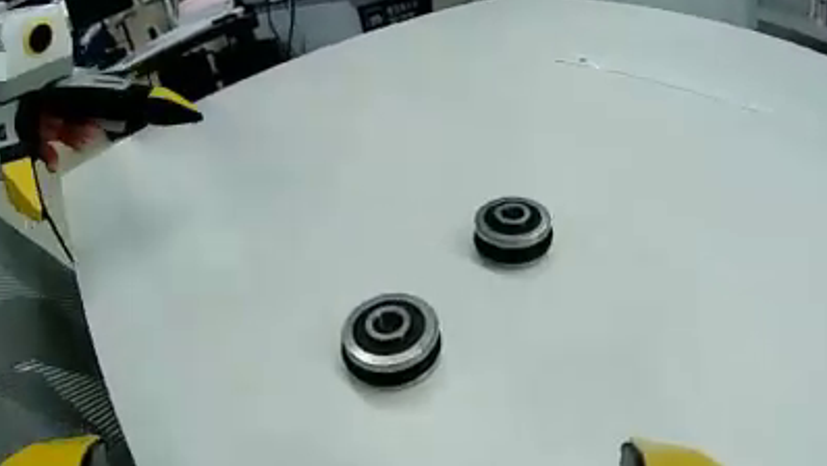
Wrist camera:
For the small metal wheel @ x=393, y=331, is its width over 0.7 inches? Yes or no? Yes
